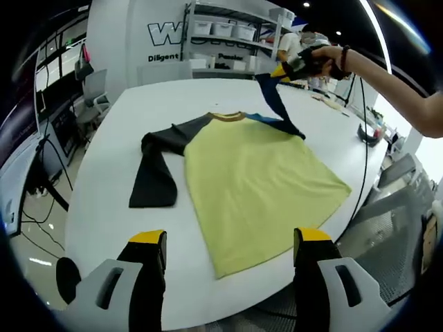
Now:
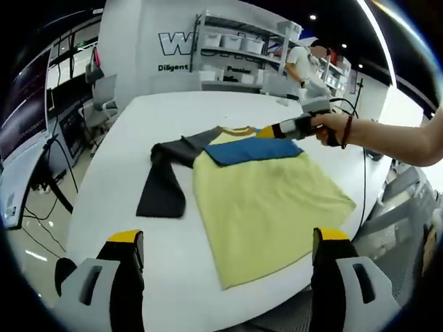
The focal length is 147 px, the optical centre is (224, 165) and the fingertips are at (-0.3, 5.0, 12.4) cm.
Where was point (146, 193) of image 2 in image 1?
[138, 184]
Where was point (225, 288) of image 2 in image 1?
[219, 278]
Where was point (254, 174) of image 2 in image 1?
[246, 160]
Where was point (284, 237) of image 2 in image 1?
[277, 224]
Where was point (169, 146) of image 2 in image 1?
[160, 135]
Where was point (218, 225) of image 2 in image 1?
[210, 213]
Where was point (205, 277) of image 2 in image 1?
[198, 266]
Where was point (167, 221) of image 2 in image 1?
[159, 211]
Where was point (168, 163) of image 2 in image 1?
[159, 152]
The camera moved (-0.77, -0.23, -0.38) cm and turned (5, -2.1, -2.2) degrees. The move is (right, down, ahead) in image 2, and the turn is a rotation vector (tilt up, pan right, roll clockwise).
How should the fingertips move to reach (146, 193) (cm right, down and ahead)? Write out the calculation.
Same point in image 1: (138, 184)
Lens distortion: too large to triangulate
Depth by eye ≈ 25.0 cm
Right of the camera ≈ -14.9 cm
Down from the camera ≈ 5.2 cm
Offset = (right, down, depth) - fingertips = (-14.9, 5.2, 25.0) - (-0.3, 5.0, 12.4) = (-14.6, 0.2, 12.6) cm
Between the fingers? no
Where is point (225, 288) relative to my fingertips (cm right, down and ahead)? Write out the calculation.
Same point in image 1: (219, 278)
Lens distortion: too large to triangulate
Depth by eye ≈ 14.4 cm
Right of the camera ≈ 0.2 cm
Down from the camera ≈ 16.3 cm
Offset = (right, down, depth) - fingertips = (0.2, 16.3, 14.4) - (-0.3, 5.0, 12.4) = (0.5, 11.3, 2.0) cm
Between the fingers? no
